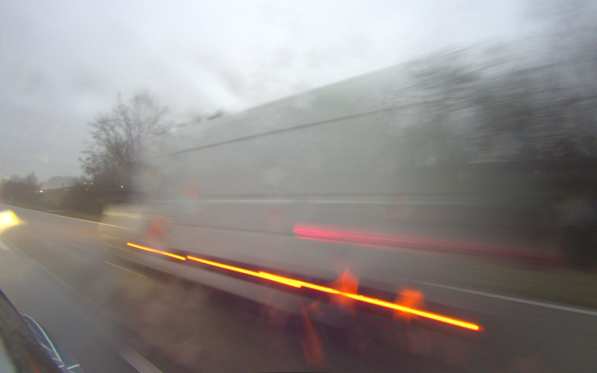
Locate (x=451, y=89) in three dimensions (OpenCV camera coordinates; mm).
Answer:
(1043, -620, 2054)

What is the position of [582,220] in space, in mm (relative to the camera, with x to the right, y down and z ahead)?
(1457, 174, 1564)

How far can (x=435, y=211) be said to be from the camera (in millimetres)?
2023

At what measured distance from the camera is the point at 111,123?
1436 inches

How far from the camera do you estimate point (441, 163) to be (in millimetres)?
2016

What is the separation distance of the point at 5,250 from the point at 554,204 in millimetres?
10987

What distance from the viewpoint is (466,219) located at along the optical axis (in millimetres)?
1916

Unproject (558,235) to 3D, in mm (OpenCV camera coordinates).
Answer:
(1374, 252, 1612)

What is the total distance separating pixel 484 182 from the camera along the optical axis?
1849 millimetres

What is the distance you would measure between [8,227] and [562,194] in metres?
18.9

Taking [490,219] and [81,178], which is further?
[81,178]

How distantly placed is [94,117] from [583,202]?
4162 centimetres

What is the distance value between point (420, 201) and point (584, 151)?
0.85 meters

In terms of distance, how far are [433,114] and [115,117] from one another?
38.4 meters

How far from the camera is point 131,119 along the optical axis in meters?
34.3

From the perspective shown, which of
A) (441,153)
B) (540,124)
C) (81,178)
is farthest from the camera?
(81,178)

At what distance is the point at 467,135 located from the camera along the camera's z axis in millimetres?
1946

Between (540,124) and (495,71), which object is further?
(495,71)

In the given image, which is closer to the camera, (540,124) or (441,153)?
(540,124)

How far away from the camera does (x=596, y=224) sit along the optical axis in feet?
4.96

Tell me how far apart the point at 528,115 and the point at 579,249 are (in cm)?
74

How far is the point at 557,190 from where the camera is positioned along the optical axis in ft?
5.43

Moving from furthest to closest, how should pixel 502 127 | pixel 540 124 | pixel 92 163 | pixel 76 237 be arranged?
pixel 92 163
pixel 76 237
pixel 502 127
pixel 540 124
